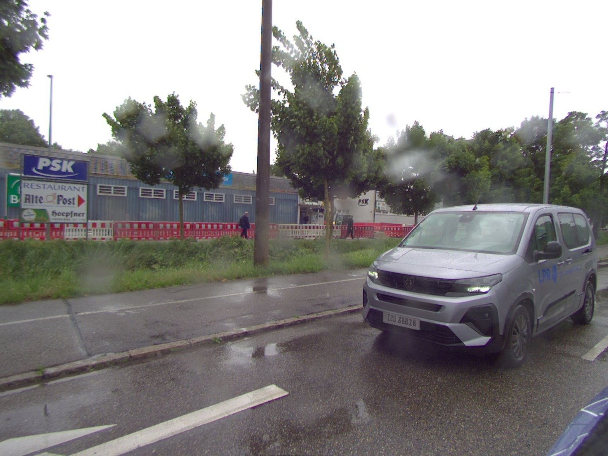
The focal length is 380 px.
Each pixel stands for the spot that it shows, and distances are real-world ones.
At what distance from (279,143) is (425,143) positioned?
884 centimetres

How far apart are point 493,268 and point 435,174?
44.0ft

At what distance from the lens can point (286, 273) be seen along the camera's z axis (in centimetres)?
998

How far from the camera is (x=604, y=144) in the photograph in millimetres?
37573

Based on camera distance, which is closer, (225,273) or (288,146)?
(225,273)

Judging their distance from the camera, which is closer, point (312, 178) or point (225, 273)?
point (225, 273)

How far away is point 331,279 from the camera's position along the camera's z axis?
9.20 m

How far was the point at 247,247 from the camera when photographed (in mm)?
12106

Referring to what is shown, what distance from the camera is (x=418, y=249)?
15.6ft

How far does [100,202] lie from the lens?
2823 centimetres

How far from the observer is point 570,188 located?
96.5 ft

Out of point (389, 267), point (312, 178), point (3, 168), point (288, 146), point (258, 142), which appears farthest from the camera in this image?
point (3, 168)

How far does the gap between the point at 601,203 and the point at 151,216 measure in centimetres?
4032

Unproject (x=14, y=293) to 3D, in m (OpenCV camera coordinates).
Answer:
(-4.96, 1.09, 6.29)

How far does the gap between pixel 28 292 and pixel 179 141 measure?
9731 mm

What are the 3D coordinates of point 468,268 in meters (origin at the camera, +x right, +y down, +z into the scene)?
(1.67, 0.40, 3.91)

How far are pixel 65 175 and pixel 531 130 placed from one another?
174 ft

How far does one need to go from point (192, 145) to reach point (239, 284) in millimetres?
8276

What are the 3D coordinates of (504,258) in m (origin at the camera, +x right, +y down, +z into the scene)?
(2.16, 0.31, 4.15)

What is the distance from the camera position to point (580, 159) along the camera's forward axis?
35.1 m

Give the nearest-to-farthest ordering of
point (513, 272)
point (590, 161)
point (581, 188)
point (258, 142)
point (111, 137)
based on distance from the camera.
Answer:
1. point (513, 272)
2. point (258, 142)
3. point (111, 137)
4. point (581, 188)
5. point (590, 161)

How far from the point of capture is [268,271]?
9.85 meters

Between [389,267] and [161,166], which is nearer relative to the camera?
[389,267]
